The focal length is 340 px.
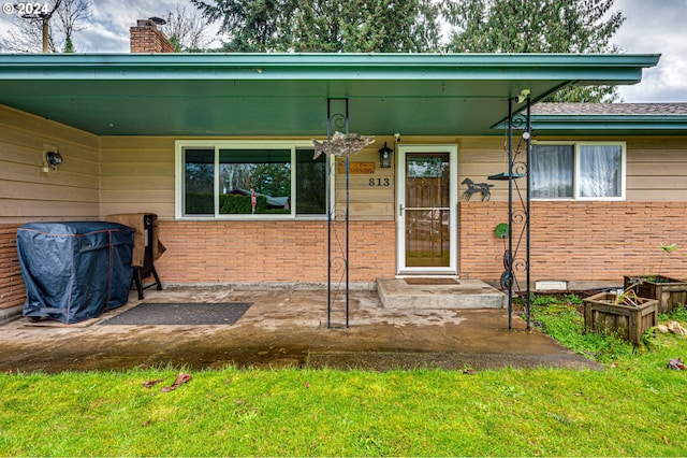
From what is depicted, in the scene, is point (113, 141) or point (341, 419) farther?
point (113, 141)

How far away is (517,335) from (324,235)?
302cm

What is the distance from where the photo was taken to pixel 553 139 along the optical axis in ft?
17.5

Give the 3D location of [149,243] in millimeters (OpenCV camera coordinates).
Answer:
(-2866, 214, 5066)

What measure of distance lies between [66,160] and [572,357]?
6298mm

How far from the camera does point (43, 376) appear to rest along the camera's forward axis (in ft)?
8.05

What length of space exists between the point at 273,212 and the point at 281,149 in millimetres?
1007

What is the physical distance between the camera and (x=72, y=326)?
361 centimetres

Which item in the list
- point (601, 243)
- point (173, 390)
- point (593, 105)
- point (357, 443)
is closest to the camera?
point (357, 443)

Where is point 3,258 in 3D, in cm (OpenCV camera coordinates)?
(-374, 32, 377)

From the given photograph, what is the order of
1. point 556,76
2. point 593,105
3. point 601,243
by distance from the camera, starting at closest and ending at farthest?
point 556,76 < point 601,243 < point 593,105

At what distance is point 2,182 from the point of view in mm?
3791

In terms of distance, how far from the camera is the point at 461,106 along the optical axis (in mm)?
3906

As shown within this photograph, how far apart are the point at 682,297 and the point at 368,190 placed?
13.4ft

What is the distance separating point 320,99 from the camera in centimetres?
366

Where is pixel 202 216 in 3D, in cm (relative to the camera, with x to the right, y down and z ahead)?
(-226, -20, 549)

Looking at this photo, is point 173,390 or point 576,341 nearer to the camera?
point 173,390

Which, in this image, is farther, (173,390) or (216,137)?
(216,137)

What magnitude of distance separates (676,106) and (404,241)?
5.36 m

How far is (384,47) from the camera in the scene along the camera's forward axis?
12.7 meters

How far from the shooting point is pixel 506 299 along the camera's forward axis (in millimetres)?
4441

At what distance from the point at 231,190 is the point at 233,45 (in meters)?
10.2

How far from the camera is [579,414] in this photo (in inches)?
78.8
